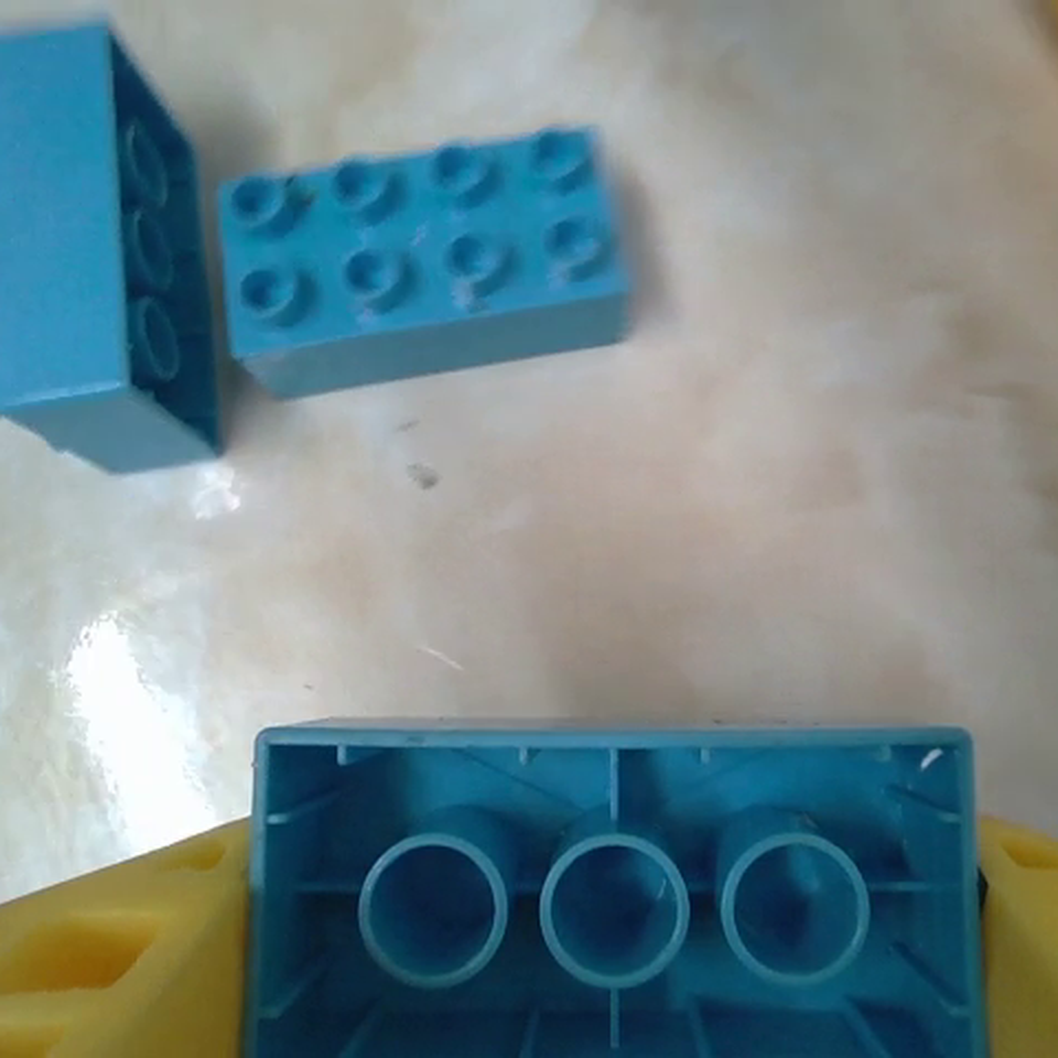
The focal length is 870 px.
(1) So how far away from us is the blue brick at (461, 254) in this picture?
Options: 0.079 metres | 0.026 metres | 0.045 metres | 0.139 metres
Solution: 0.139 metres
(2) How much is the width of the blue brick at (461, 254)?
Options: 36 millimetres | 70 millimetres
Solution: 36 millimetres
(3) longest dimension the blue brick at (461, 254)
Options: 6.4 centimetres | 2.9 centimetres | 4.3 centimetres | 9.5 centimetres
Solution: 6.4 centimetres
